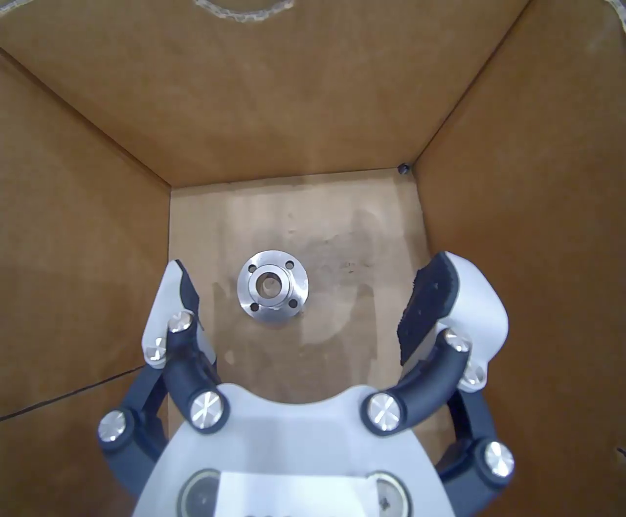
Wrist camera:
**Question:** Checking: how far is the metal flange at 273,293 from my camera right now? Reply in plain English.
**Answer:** 186 mm or so.

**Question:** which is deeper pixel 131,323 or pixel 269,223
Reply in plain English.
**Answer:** That would be pixel 269,223.

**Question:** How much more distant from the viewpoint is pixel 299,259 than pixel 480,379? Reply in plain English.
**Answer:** 124 mm behind.

